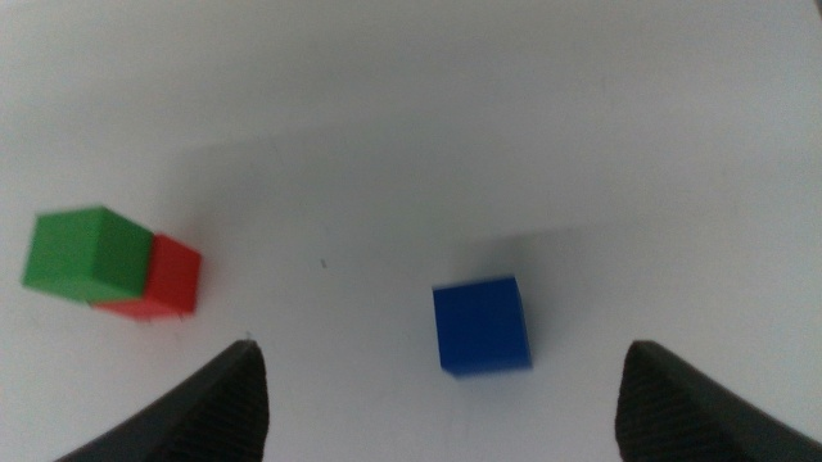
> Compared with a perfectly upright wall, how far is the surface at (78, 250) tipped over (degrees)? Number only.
86
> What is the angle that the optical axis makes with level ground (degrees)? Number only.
66
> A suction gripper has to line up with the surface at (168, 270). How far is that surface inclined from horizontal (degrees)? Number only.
88
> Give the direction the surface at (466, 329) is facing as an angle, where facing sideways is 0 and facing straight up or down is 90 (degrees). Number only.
89
